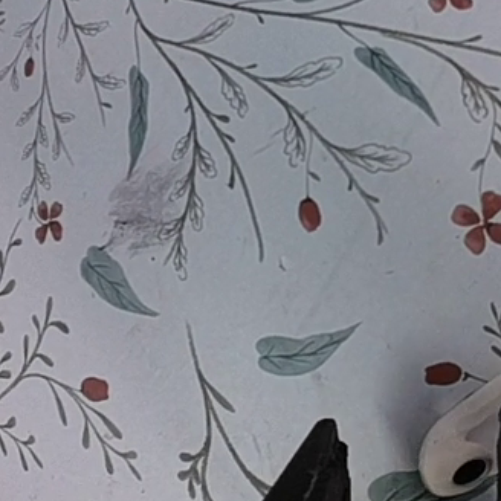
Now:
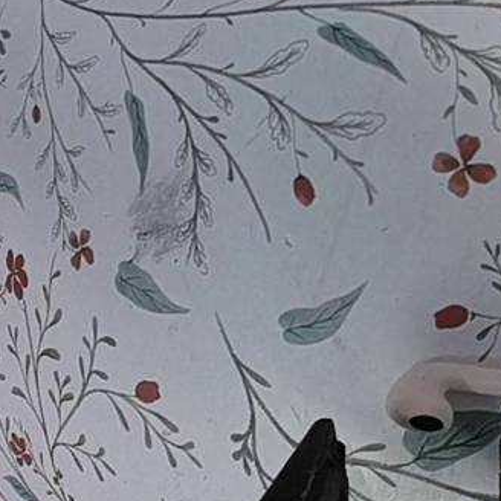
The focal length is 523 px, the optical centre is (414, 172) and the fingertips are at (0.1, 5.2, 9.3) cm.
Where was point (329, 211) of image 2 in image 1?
[333, 242]
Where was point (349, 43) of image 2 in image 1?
[385, 71]
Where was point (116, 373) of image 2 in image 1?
[63, 362]
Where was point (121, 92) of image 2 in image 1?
[127, 66]
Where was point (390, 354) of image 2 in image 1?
[371, 401]
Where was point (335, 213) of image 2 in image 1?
[339, 244]
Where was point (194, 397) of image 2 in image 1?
[146, 406]
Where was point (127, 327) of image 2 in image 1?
[85, 317]
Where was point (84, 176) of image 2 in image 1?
[68, 146]
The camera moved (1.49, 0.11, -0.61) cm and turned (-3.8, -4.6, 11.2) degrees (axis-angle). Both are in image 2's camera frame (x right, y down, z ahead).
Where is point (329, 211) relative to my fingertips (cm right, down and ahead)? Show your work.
Same point in image 1: (333, 242)
Lens distortion: small
Corrected for the turn = (333, 242) rotated by (3.8, 4.6, -11.2) degrees = (387, 217)
Shift in x = 387 - 329 = 58 px
Pixels from centre = 387 - 414 = -27 px
Depth = (focal length * move right - pixels from centre * move ahead) / shift = (523 * 1.49 - (-27) * (-0.61)) / 58 = (779.27 - 16.47) / 58 = 762.8 / 58 = 13.2 cm
Right of the camera = (x - centre x) * depth / focal length = (329 - 414) * 13.2 / 523 = -2.1 cm
Down from the camera = (y - centre y) * depth / focal length = (211 - 172) * 13.2 / 523 = 1.0 cm
Offset = (right, down, depth) - fingertips = (-2.1, 1.0, 13.2) - (0.1, 5.2, 9.3) = (-2.2, -4.2, 3.9) cm
Between the fingers? no
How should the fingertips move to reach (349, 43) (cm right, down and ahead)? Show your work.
Same point in image 1: (385, 71)
Lens distortion: small
Corrected for the turn = (385, 71) rotated by (3.8, 4.6, -11.2) degrees = (404, 39)
Shift in x = 404 - 349 = 55 px
Pixels from centre = 404 - 414 = -10 px
Depth = (focal length * move right - pixels from centre * move ahead) / shift = (523 * 1.49 - (-10) * (-0.61)) / 55 = (779.27 - 6.1) / 55 = 773.17 / 55 = 14.1 cm
Right of the camera = (x - centre x) * depth / focal length = (349 - 414) * 14.1 / 523 = -1.8 cm
Down from the camera = (y - centre y) * depth / focal length = (43 - 172) * 14.1 / 523 = -3.5 cm
Offset = (right, down, depth) - fingertips = (-1.8, -3.5, 14.1) - (0.1, 5.2, 9.3) = (-1.9, -8.7, 4.8) cm
Between the fingers? no
